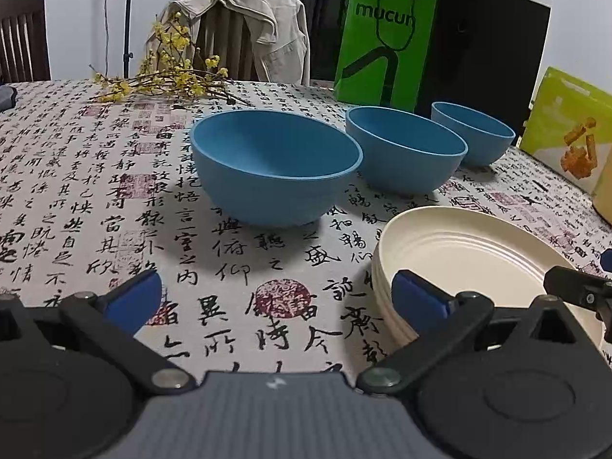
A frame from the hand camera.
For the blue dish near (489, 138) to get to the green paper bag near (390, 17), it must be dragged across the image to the left.
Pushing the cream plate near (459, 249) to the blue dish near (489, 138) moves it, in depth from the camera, farther
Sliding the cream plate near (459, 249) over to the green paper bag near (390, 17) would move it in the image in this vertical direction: up.
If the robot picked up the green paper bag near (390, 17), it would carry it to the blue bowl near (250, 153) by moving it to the left in the frame.
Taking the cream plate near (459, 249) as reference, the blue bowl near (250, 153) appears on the left side in the photo.
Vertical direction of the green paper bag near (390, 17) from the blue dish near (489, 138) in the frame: up
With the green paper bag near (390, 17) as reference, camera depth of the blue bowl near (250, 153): closer.
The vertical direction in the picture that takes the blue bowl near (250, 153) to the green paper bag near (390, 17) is up.
